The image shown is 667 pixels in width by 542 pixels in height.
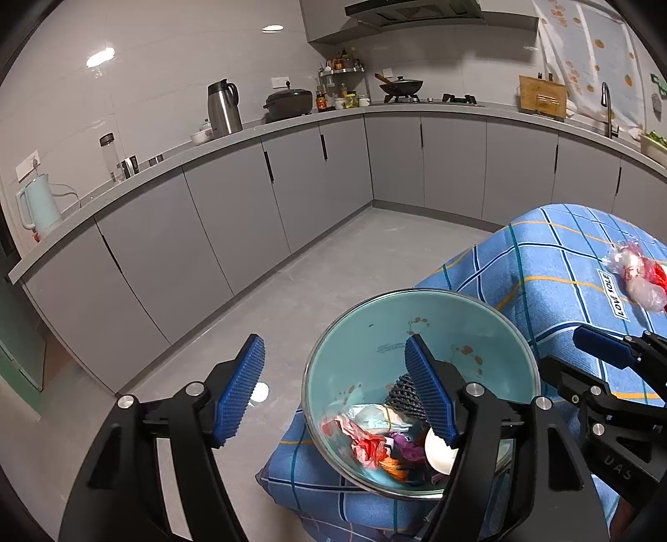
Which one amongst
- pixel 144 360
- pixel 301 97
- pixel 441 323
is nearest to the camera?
pixel 441 323

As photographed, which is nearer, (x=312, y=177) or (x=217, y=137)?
(x=217, y=137)

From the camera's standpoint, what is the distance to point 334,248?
61.38 inches

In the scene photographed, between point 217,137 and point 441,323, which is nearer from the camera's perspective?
point 441,323

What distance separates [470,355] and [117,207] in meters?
1.053

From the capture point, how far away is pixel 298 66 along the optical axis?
156.9cm

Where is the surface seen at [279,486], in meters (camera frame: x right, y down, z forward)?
(-0.086, 0.340, 0.300)

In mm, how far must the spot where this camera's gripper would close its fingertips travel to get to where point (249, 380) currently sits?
51

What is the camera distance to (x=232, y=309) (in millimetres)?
1236

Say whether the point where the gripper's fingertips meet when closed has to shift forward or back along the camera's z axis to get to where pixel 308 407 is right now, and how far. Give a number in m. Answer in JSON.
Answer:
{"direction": "forward", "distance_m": 0.063}

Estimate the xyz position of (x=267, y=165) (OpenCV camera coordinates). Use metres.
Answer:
(-0.313, -0.511, 1.107)

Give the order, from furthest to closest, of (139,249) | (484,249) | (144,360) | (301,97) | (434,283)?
(301,97) → (144,360) → (139,249) → (434,283) → (484,249)

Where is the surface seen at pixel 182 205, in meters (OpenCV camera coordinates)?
(-0.589, -0.267, 0.853)

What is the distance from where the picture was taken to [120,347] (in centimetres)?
76.0

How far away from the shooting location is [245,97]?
4.543 feet

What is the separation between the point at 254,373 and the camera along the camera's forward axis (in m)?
0.101

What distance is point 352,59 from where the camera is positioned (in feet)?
5.356

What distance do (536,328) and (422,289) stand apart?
146 mm

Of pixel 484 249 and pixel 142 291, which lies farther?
pixel 142 291

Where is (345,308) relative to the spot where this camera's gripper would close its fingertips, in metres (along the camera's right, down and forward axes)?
(0.054, 0.119, 1.019)

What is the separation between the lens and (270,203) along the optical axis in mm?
1199

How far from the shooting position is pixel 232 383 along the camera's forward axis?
0.079m

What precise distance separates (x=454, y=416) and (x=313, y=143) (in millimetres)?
1437

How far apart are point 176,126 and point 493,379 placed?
1.729m

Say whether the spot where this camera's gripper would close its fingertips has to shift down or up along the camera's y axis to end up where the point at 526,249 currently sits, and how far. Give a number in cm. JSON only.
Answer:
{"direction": "up", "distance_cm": 6.9}

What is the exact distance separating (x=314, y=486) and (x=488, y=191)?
161.3 centimetres

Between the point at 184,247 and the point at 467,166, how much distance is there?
1.551m
